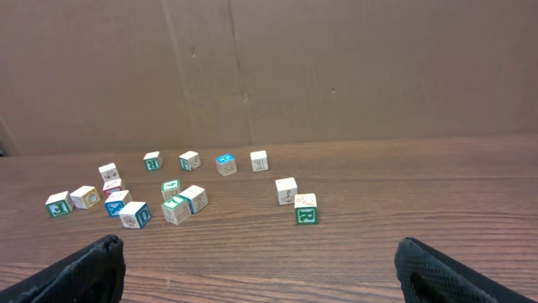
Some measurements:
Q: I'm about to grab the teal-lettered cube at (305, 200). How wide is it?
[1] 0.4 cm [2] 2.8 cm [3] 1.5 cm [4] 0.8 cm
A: [2] 2.8 cm
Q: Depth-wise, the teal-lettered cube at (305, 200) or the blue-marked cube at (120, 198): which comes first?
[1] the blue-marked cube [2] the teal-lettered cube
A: [2] the teal-lettered cube
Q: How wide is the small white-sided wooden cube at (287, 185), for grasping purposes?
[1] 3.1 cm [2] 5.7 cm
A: [1] 3.1 cm
